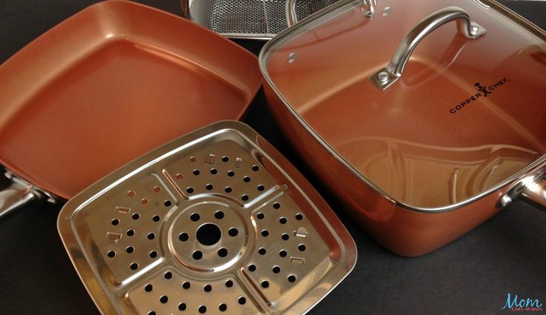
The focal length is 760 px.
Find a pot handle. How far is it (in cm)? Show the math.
Position in the image: (418, 36)
Edges: (369, 79), (466, 12)
Apparent span = √((466 - 369)² + (79 - 12)²) = 118 px
Actual span ≈ 11.4 cm
Distance = focal length · actual span / apparent span = 760 · 11.4 / 118 = 73.4 cm
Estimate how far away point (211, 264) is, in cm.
68.6
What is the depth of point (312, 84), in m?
0.775
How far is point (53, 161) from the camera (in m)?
0.814
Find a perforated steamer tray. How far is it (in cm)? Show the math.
Position in the image: (207, 232)
Edges: (58, 227), (347, 232)
Apparent span = √((347 - 58)² + (232 - 227)²) = 289 px
Actual span ≈ 26.8 cm
Distance = focal length · actual span / apparent span = 760 · 26.8 / 289 = 70.5 cm
